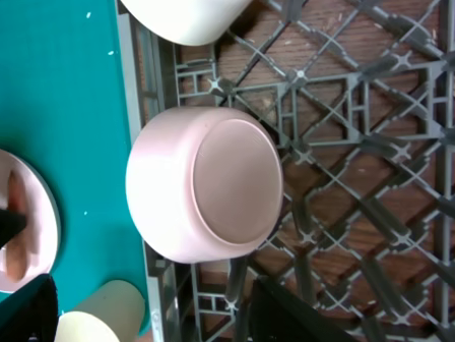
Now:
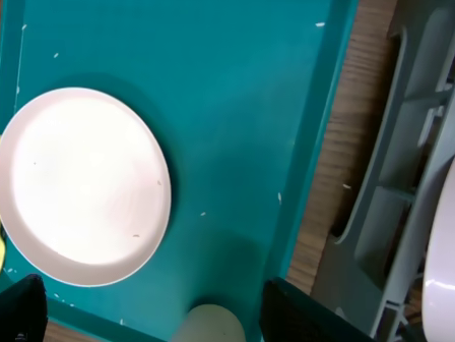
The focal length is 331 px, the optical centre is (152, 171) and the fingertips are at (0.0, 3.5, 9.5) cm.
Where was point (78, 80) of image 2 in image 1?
out of view
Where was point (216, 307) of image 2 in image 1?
[116, 281]
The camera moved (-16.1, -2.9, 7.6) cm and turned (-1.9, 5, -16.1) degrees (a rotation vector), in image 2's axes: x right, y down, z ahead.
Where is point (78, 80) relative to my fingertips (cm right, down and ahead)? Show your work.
Same point in image 1: out of view, so can't triangulate
Estimated depth: about 31.4 cm
Right of the camera = (x - centre x) * depth / focal length = (78 - 152) * 31.4 / 331 = -7.0 cm
Down from the camera = (y - centre y) * depth / focal length = (80 - 171) * 31.4 / 331 = -8.6 cm
Offset = (right, down, depth) - fingertips = (-7.0, -8.6, 31.4) - (0.0, 3.5, 9.5) = (-7.0, -12.1, 21.9) cm
Between the fingers? no
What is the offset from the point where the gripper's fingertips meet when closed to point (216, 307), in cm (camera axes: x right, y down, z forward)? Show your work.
Same point in image 1: (116, 281)
Lens distortion: small
Without the rotation = (116, 281) rotated by (1.9, -5, 16.1) degrees = (59, 252)
Shift in x = 59 - 216 = -157 px
Pixels from centre = 59 - 152 = -93 px
Depth = (focal length * move right - pixels from centre * move ahead) / shift = (331 * (-16.1) - (-93) * 7.6) / (-157) = (-5329.1 - (-706.8)) / (-157) = -4622.3 / (-157) = 29.4 cm
Right of the camera: about 5.8 cm
Down from the camera: about 12.2 cm
Offset = (right, down, depth) - fingertips = (5.8, 12.2, 29.4) - (0.0, 3.5, 9.5) = (5.8, 8.7, 19.9) cm
Between the fingers? no
